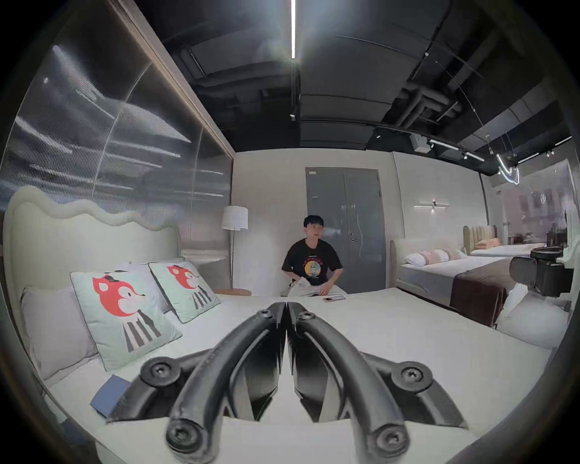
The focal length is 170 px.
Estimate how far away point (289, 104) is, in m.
2.795
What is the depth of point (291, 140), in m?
3.049
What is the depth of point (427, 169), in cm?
293.2
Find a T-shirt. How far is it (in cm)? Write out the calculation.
Position in the image: (311, 263)
Opposite edges: (289, 249), (333, 270)
Size in the image = sqrt((333 - 289)^2 + (270 - 249)^2) = 49 px
Physical size: about 49.5 cm
Distance from the camera = focal length * physical size / size in the image = 170 * 49.5 / 49 = 171.7 cm
